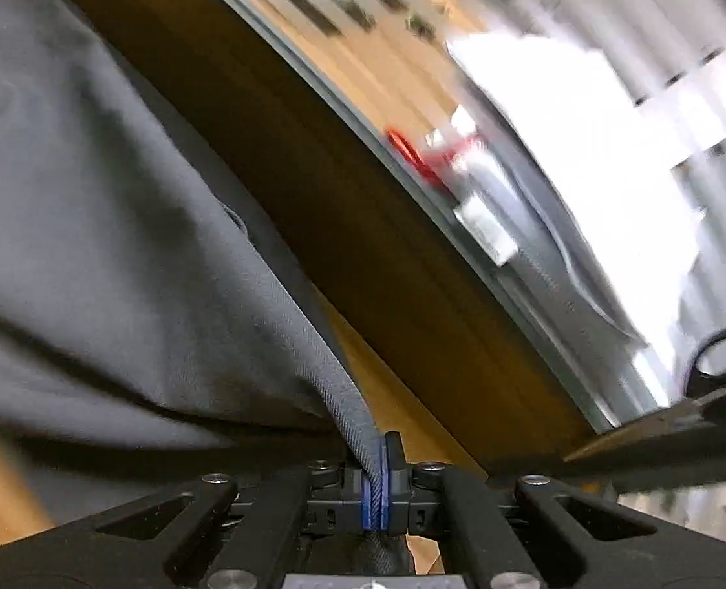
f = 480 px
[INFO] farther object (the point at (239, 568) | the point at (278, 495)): The point at (278, 495).
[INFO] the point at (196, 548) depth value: 6.1 cm.
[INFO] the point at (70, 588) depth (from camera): 4.4 cm.
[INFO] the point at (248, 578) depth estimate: 5.2 cm.
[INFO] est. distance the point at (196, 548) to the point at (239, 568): 1.1 cm.
